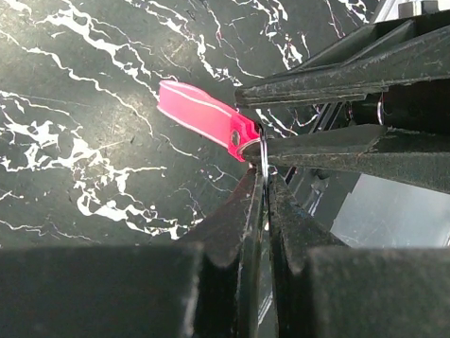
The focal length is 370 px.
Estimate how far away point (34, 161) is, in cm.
32.1
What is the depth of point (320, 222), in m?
0.086
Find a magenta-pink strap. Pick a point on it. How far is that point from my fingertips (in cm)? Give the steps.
Where the fingertips would meet: pixel (265, 169), depth ~ 14.9 cm
Magenta-pink strap: pixel (230, 134), depth ~ 15.2 cm
Forward = object depth - fingertip depth = 15.2 - 14.9 = 0.3 cm
Right of the fingertips ~ -1.4 cm
Down from the fingertips ~ -1.4 cm
Total distance = sqrt(forward**2 + right**2 + down**2) = sqrt(0.3**2 + (-1.4)**2 + (-1.4)**2) = 2.0 cm
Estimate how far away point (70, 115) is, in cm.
33.5
